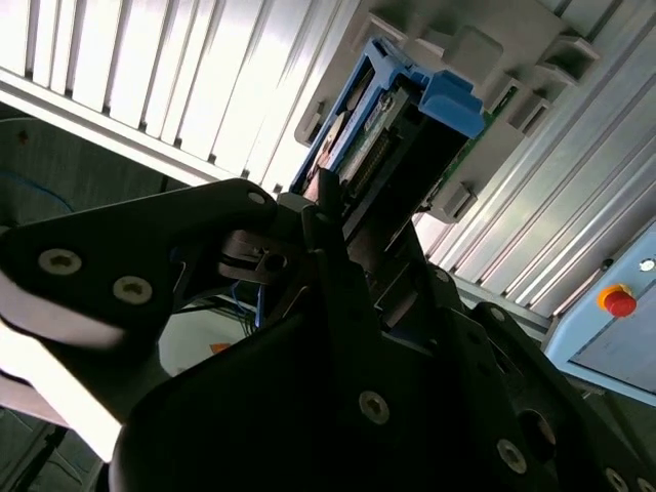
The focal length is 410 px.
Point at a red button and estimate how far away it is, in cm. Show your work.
Position in the image: (620, 304)
Opposite edges: (610, 294), (630, 314)
Apparent size = sqrt((630 - 610)^2 + (314 - 294)^2) = 28 px
True size ≈ 3.0 cm
Depth = focal length * true size / apparent size = 410 * 3.0 / 28 = 43.9 cm
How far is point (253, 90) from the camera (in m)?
0.406
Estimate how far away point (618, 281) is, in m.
0.452
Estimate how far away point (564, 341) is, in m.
0.497
